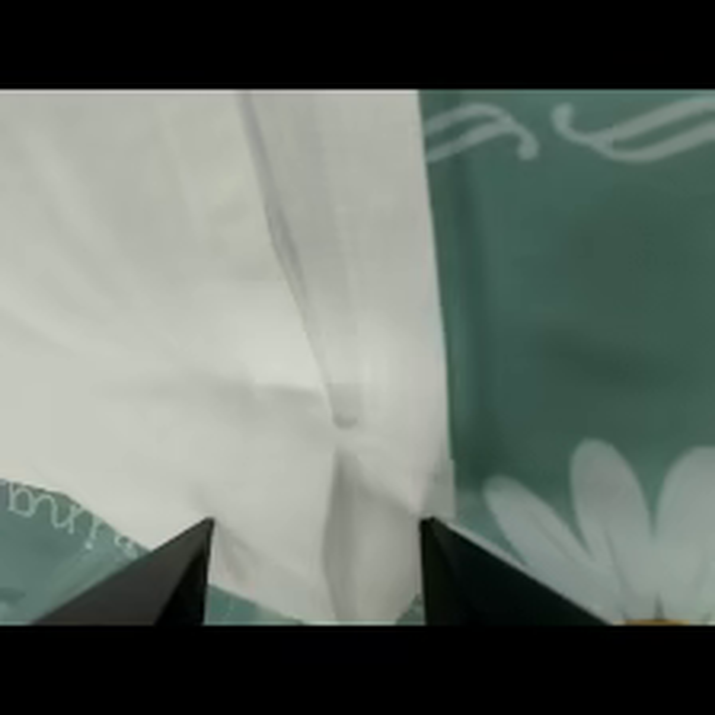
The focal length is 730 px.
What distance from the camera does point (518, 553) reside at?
0.546 ft

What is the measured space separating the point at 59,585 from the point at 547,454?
0.698 feet

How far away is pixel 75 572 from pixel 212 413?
0.123 metres

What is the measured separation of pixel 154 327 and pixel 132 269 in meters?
0.016

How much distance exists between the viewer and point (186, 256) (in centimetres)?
17.2

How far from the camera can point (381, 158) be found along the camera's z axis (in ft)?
0.446

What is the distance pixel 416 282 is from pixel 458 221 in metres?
0.015

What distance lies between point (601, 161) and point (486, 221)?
2.1 cm

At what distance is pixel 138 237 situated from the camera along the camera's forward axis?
0.576 feet

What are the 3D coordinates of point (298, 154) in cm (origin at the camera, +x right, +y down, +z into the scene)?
(-0.2, -4.8, 14.4)

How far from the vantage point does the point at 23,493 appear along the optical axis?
264 mm

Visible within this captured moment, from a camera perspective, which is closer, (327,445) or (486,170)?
(486,170)

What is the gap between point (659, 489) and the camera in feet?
0.464

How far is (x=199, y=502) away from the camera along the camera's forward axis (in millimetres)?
214

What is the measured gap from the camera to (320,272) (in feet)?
0.509

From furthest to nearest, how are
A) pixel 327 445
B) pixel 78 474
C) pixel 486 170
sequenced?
1. pixel 78 474
2. pixel 327 445
3. pixel 486 170

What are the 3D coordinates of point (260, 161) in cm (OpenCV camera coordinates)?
(-1.0, -4.8, 14.9)

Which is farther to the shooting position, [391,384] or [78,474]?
[78,474]

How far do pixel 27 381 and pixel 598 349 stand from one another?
168 mm

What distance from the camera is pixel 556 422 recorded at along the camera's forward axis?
0.476 ft

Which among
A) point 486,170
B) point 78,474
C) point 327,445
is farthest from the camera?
point 78,474

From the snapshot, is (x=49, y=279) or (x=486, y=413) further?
(x=49, y=279)

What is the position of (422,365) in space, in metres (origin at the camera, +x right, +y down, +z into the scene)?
(0.024, -0.007, 0.154)
